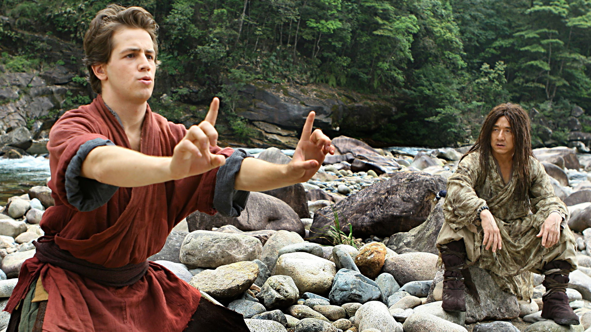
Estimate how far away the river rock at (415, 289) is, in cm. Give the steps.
Edges: (398, 290), (429, 288)
Actual size ≈ 24.9 cm
Size in the image = √((429 - 398)² + (290 - 288)²) = 31 px
Focal length ≈ 480 px
Distance from the camera = focal length × actual size / size in the image = 480 × 24.9 / 31 = 385.5 cm
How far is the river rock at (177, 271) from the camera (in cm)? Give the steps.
Edges: (157, 260), (189, 281)
Actual size ≈ 29.6 cm
Size in the image = √((189 - 157)² + (281 - 260)²) = 38 px
Distance from the camera = focal length × actual size / size in the image = 480 × 29.6 / 38 = 373.9 cm
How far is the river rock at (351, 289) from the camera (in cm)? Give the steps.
Edges: (329, 293), (381, 293)
Actual size ≈ 38.6 cm
Size in the image = 381 - 329 = 52 px
Distance from the camera = focal length × actual size / size in the image = 480 × 38.6 / 52 = 356.3 cm
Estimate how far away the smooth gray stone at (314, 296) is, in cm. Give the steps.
Edges: (301, 296), (329, 299)
Actual size ≈ 20.6 cm
Size in the image = √((329 - 301)² + (299 - 296)²) = 28 px
Distance from the camera = focal length × actual size / size in the image = 480 × 20.6 / 28 = 353.1 cm
